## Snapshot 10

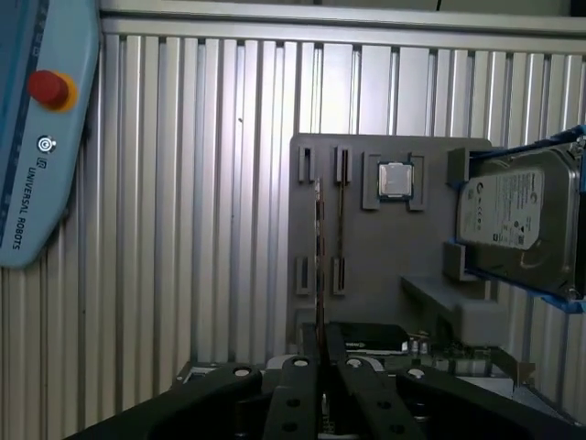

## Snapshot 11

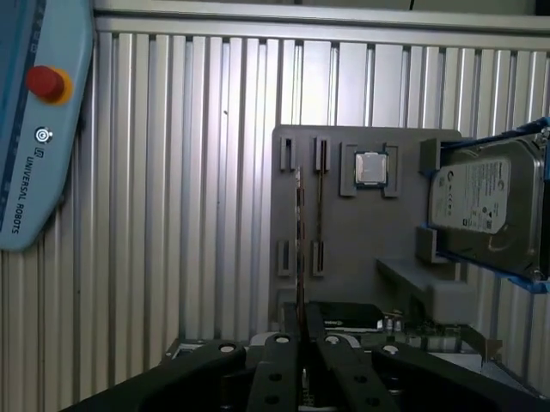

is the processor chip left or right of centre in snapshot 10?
right
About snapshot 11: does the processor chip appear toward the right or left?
right
